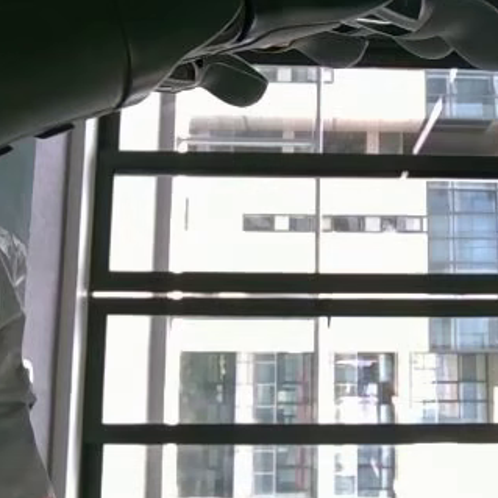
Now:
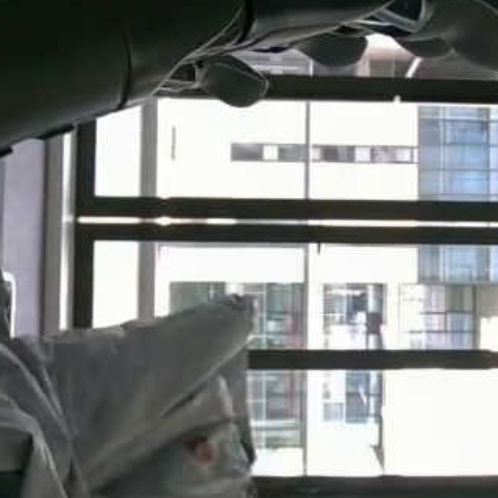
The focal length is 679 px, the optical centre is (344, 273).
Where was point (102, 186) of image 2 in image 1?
[116, 261]
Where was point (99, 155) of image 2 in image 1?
[114, 230]
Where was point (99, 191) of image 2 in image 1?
[113, 266]
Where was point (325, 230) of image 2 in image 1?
[335, 303]
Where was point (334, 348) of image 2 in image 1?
[346, 422]
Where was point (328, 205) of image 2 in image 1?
[338, 278]
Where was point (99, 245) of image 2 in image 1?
[111, 319]
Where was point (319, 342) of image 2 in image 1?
[330, 414]
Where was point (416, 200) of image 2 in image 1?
[425, 273]
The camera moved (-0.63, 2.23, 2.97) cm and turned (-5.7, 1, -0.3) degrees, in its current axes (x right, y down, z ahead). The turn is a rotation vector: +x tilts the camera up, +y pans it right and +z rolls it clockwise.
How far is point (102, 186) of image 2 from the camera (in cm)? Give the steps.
Same point in image 1: (116, 261)
Lens distortion: small
Corrected for the turn = (116, 261) rotated by (5.7, -1, 0.3) degrees = (101, 192)
Shift in y = 192 - 186 = 6 px, too small to triangulate
Depth by eye ≈ 303.1 cm
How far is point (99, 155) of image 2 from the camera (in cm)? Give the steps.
Same point in image 1: (114, 230)
Lens distortion: small
Corrected for the turn = (114, 230) rotated by (5.7, -1, 0.3) degrees = (98, 160)
Shift in y = 160 - 155 = 5 px, too small to triangulate
Depth by eye ≈ 304.3 cm
